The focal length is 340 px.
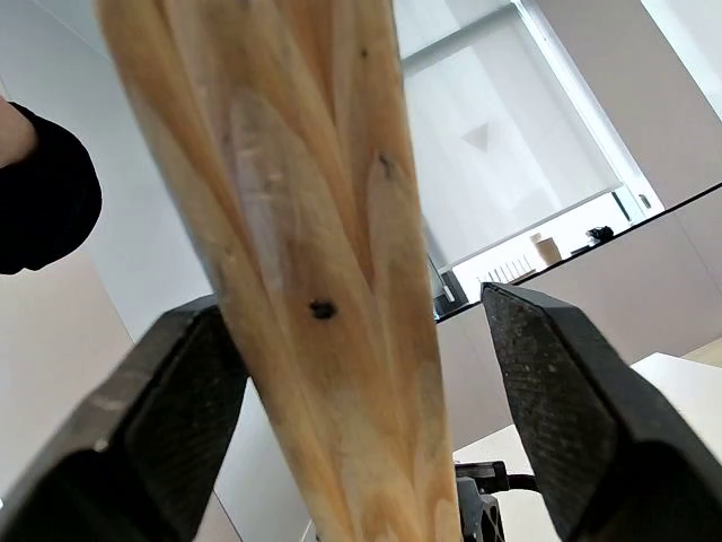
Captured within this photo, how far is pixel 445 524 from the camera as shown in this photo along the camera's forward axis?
3.59 inches

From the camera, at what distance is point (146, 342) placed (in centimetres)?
6.5

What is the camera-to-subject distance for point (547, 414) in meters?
0.069

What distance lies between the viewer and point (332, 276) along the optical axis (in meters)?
0.064

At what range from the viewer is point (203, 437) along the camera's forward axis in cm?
6.9

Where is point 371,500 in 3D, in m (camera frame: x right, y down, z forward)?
(0.001, 0.051, 0.081)

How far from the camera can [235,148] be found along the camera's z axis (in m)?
0.058

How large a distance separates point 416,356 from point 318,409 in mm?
24

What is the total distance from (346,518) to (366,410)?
0.104 feet

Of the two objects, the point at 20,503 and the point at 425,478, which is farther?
the point at 425,478

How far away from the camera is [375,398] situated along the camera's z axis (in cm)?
7.2

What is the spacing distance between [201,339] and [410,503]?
6.2cm

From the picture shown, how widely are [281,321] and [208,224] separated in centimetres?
2.2

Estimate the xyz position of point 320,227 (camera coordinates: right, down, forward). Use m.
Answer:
(-0.008, -0.010, 0.061)

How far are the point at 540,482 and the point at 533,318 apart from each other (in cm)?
3.6

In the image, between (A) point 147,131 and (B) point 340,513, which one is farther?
(B) point 340,513

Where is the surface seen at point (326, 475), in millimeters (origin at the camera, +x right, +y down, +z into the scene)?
(-9, 44, 78)

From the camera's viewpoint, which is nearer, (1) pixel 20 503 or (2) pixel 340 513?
(1) pixel 20 503

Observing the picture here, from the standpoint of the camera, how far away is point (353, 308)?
0.216 ft

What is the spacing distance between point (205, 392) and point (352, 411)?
0.030 m

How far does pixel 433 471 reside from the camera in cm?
8.1
